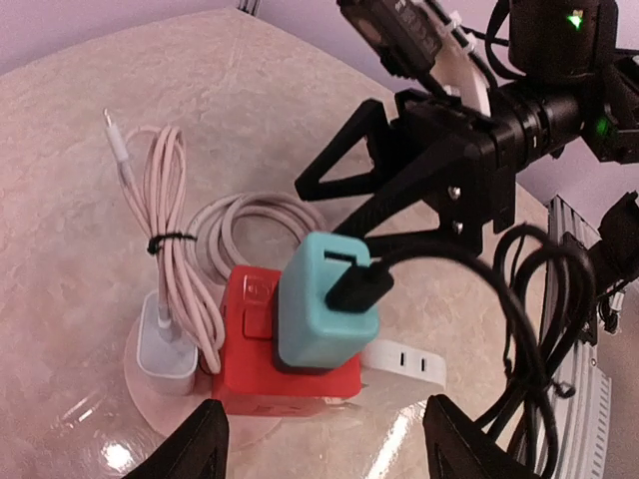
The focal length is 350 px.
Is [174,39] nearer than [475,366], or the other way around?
[475,366]

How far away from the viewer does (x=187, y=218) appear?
26.9cm

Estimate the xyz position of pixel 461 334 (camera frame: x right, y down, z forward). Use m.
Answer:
(0.126, 0.084, 0.290)

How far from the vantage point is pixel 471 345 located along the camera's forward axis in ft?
0.938

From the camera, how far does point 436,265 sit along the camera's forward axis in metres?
0.330

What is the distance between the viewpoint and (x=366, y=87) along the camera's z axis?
1.718 ft

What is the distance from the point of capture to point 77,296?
199 mm

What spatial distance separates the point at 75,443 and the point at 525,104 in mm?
335

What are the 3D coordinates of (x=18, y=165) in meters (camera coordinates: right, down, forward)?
(-0.276, -0.069, 0.234)

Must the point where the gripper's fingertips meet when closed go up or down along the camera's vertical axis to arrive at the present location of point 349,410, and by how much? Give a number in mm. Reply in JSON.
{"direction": "down", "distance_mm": 65}

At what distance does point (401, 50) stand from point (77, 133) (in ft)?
1.007

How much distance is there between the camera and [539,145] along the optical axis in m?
0.184

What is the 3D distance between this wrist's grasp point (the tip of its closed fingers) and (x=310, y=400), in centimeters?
4.8

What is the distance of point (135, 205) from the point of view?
12.1 cm

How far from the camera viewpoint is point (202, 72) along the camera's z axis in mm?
404

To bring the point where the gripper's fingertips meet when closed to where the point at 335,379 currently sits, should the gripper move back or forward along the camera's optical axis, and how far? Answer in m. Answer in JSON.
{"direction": "forward", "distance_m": 0.047}

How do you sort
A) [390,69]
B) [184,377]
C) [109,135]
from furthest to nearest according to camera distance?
[390,69], [184,377], [109,135]

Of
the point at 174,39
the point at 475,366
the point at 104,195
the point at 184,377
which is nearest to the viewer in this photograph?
the point at 184,377

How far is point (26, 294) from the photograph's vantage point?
183mm

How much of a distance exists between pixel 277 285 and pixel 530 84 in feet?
0.642

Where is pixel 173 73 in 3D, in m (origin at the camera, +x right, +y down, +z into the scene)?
(-0.185, -0.210, 0.383)

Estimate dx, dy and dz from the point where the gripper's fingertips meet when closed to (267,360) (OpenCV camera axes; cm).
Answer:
(-2.3, -0.2, 4.1)

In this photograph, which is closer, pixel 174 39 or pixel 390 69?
pixel 390 69

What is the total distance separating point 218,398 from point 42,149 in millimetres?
291

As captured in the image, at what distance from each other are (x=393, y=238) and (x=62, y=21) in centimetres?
52.3

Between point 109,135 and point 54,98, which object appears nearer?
point 109,135

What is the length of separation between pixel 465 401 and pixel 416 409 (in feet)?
0.163
